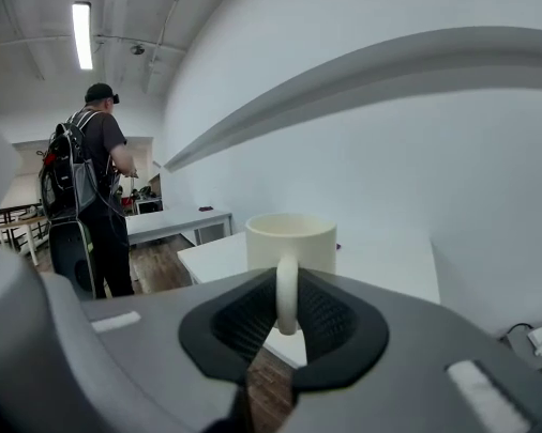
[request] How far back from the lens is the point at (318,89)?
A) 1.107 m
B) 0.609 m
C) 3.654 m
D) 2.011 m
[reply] B
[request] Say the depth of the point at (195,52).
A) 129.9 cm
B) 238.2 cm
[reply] A
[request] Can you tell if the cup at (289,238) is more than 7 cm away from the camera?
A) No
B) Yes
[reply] B
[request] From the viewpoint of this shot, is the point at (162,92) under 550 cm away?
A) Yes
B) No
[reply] A
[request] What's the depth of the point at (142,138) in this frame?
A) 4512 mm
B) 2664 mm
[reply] B
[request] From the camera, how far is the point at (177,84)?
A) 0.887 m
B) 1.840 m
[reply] B
